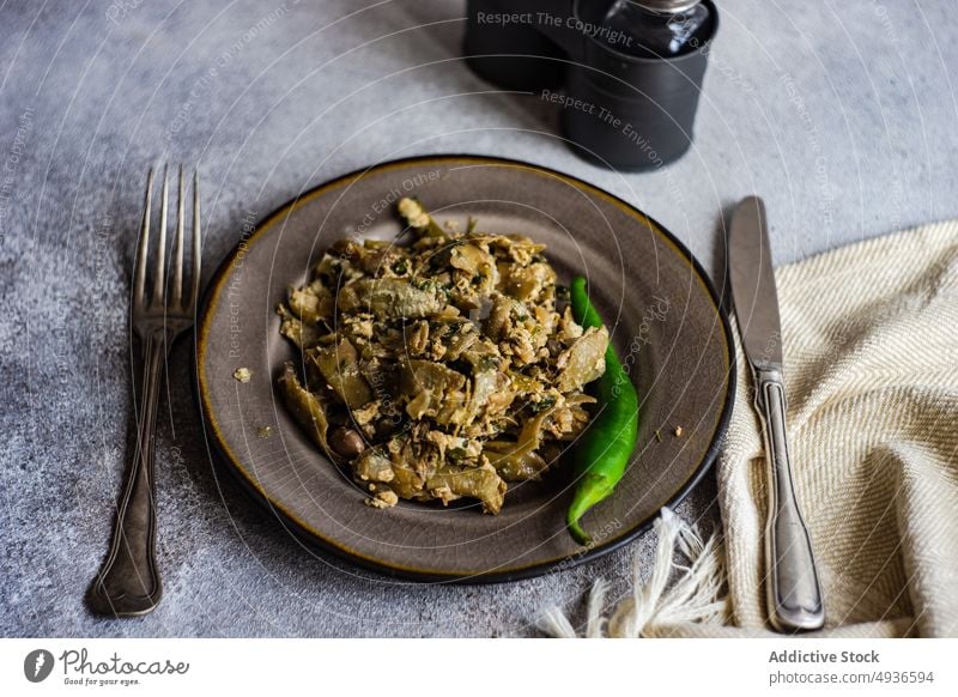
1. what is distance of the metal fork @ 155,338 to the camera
23.7 inches
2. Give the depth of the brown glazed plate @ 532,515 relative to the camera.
21.6 inches
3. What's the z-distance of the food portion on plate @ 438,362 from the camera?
22.1 inches
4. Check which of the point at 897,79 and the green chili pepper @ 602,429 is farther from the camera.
the point at 897,79
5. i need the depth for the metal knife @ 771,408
23.2 inches
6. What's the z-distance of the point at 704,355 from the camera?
23.1 inches
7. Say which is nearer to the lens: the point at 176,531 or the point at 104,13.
the point at 176,531
